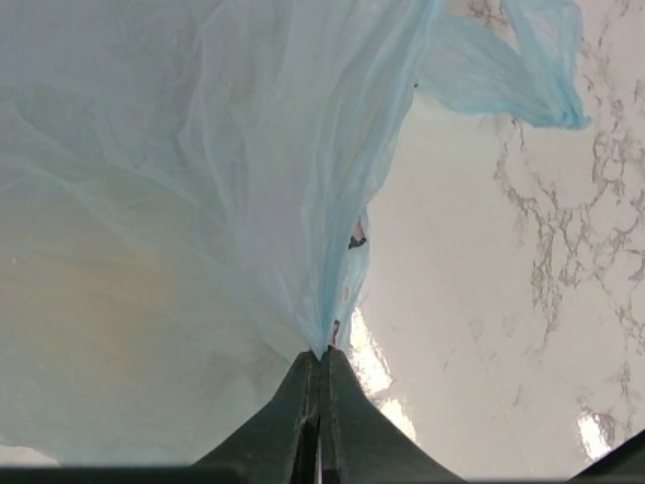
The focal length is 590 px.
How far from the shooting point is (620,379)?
1.369 ft

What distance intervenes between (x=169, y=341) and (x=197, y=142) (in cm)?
11.2

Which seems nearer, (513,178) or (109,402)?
(109,402)

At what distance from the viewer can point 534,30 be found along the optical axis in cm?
38.1

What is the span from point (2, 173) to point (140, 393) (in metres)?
0.137

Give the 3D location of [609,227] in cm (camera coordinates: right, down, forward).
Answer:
(20.0, -1.0, 40.9)

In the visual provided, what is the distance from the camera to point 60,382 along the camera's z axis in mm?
315

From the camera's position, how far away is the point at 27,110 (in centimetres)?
30.8

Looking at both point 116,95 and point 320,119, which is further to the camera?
point 320,119

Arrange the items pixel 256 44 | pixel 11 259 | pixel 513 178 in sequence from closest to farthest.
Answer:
1. pixel 11 259
2. pixel 256 44
3. pixel 513 178

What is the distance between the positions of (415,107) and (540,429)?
0.767 ft

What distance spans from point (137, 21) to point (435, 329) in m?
0.248

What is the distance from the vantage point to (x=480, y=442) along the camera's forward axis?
0.385 meters

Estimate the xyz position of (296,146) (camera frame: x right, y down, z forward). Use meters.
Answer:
(-0.015, -0.054, 0.342)

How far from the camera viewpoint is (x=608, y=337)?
413 millimetres

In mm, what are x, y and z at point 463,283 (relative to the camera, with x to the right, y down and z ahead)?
(91, 27, 377)

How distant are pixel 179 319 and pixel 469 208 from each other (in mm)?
191

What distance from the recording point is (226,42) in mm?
333

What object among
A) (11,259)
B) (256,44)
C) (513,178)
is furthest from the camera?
(513,178)

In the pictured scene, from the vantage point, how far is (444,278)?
0.373 metres

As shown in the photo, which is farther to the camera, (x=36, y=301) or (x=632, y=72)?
(x=632, y=72)

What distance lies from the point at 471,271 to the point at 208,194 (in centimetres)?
17.2

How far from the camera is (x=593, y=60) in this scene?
400 millimetres
